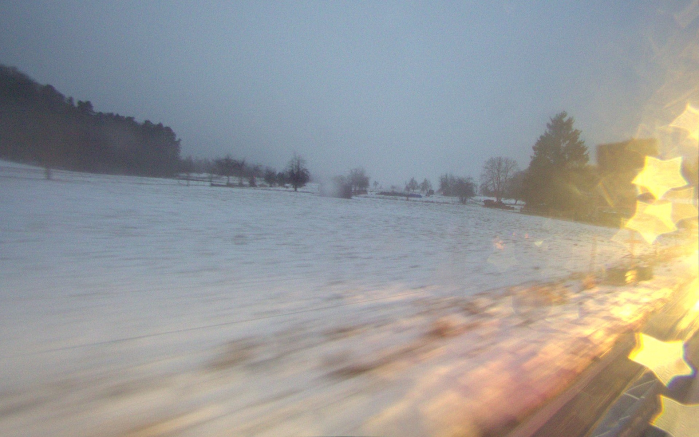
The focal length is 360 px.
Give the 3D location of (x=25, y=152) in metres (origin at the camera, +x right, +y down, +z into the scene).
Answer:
(-32.97, -6.19, 37.28)

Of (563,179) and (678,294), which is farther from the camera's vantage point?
(563,179)

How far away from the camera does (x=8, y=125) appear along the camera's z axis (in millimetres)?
39181

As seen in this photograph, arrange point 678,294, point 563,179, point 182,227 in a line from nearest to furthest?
point 678,294 < point 182,227 < point 563,179

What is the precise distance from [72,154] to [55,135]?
2.39m

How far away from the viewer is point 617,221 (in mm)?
45986

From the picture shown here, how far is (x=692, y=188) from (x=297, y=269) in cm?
8572

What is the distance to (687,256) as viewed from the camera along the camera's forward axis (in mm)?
14217

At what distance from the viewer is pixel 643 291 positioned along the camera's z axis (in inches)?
280

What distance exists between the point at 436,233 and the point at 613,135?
10104mm

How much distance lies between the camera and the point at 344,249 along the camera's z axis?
11438 millimetres

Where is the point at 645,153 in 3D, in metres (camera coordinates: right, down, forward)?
(7.38, -1.44, 8.86)

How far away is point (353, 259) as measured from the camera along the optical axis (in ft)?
32.3

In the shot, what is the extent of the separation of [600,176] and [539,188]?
6119 centimetres

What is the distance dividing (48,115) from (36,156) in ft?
14.4

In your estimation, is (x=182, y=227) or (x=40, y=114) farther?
(x=40, y=114)

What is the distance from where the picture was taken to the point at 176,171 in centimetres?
6987

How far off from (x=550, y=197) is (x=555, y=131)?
43.0 ft

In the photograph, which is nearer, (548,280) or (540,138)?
(548,280)

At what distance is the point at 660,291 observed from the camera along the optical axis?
7.09 metres

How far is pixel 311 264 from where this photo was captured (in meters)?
8.78

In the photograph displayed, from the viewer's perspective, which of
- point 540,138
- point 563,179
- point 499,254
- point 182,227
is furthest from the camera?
point 540,138

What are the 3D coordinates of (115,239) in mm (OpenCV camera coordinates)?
(-6143, 632, 9666)
